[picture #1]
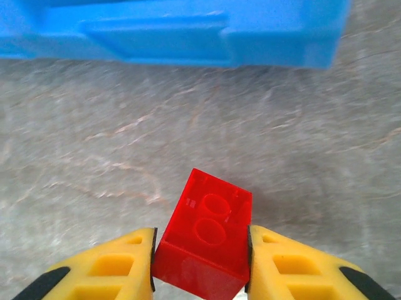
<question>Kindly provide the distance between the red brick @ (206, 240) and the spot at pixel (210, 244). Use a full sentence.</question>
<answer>A straight line from the red brick @ (206, 240) to the spot at pixel (210, 244) would be 0.2 cm long.</answer>
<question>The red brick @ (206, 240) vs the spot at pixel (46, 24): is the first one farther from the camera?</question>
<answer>No</answer>
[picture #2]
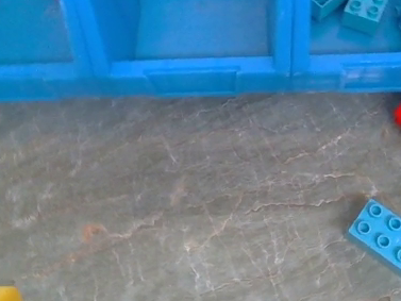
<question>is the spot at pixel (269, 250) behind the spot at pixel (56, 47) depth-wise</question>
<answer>No</answer>
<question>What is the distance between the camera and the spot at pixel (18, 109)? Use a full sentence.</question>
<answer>The distance from the camera to the spot at pixel (18, 109) is 39.5 cm.</answer>
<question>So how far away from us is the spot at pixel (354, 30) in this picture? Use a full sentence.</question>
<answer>The camera's distance to the spot at pixel (354, 30) comes out to 37.9 cm.</answer>
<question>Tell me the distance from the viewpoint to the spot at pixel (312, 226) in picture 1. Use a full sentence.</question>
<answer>The spot at pixel (312, 226) in picture 1 is at a depth of 12.3 cm.</answer>
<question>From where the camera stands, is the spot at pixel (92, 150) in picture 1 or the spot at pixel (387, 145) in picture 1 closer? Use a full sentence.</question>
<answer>Between the spot at pixel (92, 150) in picture 1 and the spot at pixel (387, 145) in picture 1, the one that comes first in depth is the spot at pixel (387, 145) in picture 1.</answer>
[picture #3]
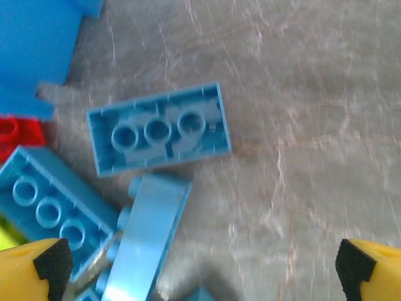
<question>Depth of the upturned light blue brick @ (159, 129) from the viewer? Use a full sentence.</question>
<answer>The upturned light blue brick @ (159, 129) sits 12.9 cm from the camera.</answer>
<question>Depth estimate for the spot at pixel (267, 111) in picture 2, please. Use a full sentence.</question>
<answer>The camera's distance to the spot at pixel (267, 111) in picture 2 comes out to 36.3 cm.</answer>
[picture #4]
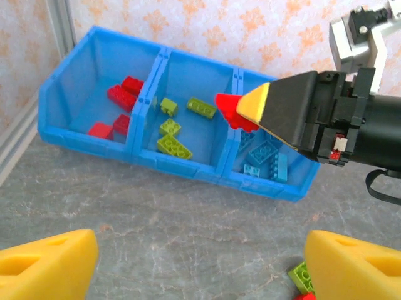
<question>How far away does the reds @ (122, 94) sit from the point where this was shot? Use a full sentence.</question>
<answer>The estimated depth of the reds @ (122, 94) from the camera is 51.5 cm.</answer>
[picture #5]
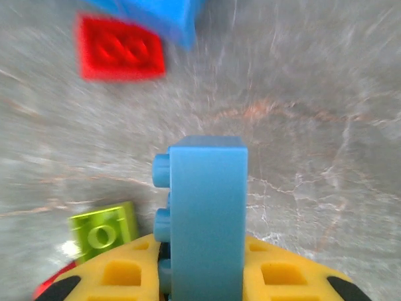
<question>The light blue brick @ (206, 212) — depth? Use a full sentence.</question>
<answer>Relative to the camera, the light blue brick @ (206, 212) sits at a depth of 6.5 cm.</answer>
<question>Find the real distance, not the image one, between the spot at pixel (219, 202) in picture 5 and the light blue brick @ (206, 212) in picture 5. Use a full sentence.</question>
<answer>The spot at pixel (219, 202) in picture 5 and the light blue brick @ (206, 212) in picture 5 are 0.4 cm apart.</answer>
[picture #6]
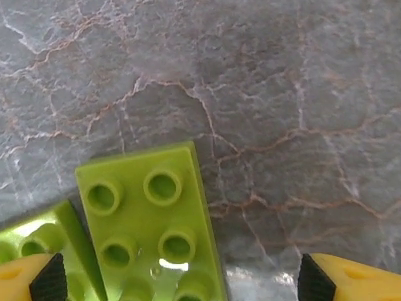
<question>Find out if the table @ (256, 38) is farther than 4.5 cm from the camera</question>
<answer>Yes</answer>
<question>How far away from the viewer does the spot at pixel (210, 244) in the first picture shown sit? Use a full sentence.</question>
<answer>The spot at pixel (210, 244) in the first picture shown sits 8.5 cm from the camera.</answer>
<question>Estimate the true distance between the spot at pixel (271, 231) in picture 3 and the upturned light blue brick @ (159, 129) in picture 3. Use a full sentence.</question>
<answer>The distance separating the spot at pixel (271, 231) in picture 3 and the upturned light blue brick @ (159, 129) in picture 3 is roughly 7.9 cm.</answer>
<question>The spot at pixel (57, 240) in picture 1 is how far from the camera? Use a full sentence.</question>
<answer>The spot at pixel (57, 240) in picture 1 lies at roughly 18.3 cm from the camera.</answer>
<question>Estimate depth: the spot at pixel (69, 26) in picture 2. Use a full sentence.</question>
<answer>The spot at pixel (69, 26) in picture 2 lies at roughly 30.7 cm from the camera.</answer>
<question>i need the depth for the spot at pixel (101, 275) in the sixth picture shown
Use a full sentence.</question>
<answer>The camera's distance to the spot at pixel (101, 275) in the sixth picture shown comes out to 11.4 cm.</answer>
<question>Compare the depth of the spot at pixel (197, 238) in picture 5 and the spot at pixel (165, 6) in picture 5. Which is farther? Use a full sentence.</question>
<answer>Comparing the spot at pixel (197, 238) in picture 5 with the spot at pixel (165, 6) in picture 5, the object at greater depth is the spot at pixel (165, 6) in picture 5.</answer>
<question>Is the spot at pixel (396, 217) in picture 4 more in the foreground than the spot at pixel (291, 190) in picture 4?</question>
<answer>No</answer>
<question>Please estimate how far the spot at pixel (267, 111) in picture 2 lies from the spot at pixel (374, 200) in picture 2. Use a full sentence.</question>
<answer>A string stretched from the spot at pixel (267, 111) in picture 2 to the spot at pixel (374, 200) in picture 2 would measure 11.6 cm.</answer>
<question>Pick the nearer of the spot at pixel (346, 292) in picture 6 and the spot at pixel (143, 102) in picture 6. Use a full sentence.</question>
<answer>Of the two, the spot at pixel (346, 292) in picture 6 and the spot at pixel (143, 102) in picture 6, the one nearest the camera is the spot at pixel (346, 292) in picture 6.</answer>
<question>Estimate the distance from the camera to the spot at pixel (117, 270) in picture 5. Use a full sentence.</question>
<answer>The camera's distance to the spot at pixel (117, 270) in picture 5 comes out to 7.1 cm.</answer>
